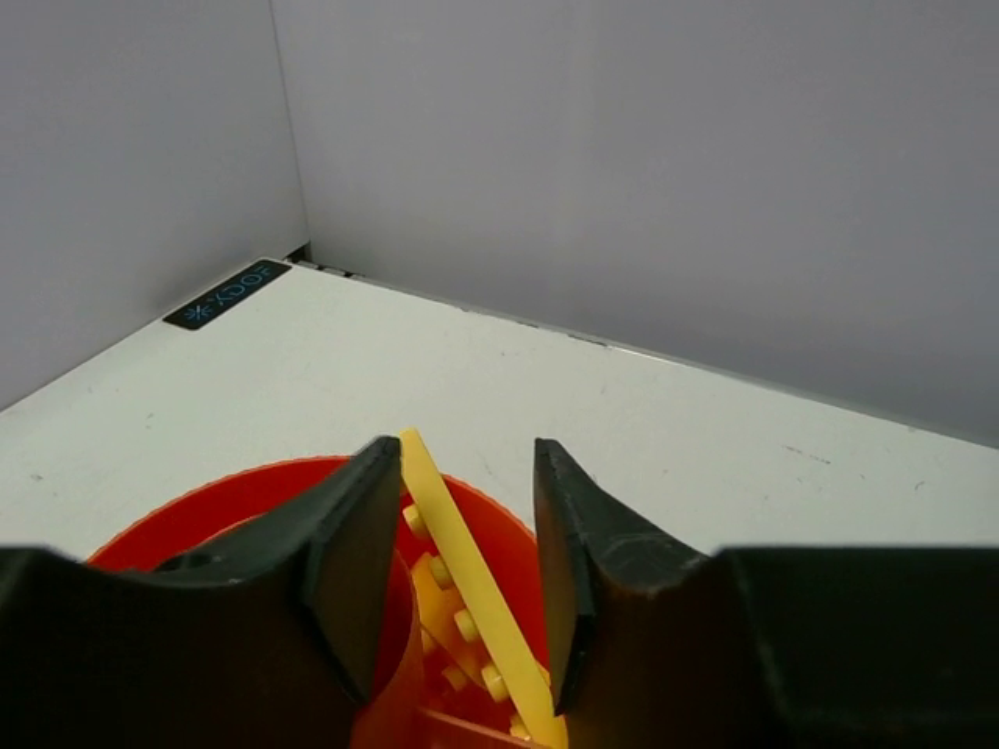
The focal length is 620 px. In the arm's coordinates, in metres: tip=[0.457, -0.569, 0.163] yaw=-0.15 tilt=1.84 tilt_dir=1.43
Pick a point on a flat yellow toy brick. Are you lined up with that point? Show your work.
Flat yellow toy brick: at (469, 593)
Spot straight below the gripper: (466, 526)
Error right in the image ≈ 0.001 m
Error up in the image ≈ -0.015 m
Image right, in the arm's axes = (cos(yaw), sin(yaw)) = (cos(-0.15), sin(-0.15)) = (0.989, -0.149)
Image up, in the arm's axes = (-sin(yaw), cos(yaw)) = (0.149, 0.989)
Move = error right × image right + error up × image up = 0.001 × (0.989, -0.149) + (-0.015) × (0.149, 0.989) = (-0.001, -0.015) m
Goal = tip + move = (0.457, -0.569) + (-0.001, -0.015) = (0.456, -0.584) m
Distance to move = √((-0.001)² + (-0.015)²) = 0.015 m
Lined up (within 0.02 m)? 0.015 < 0.02, so yes
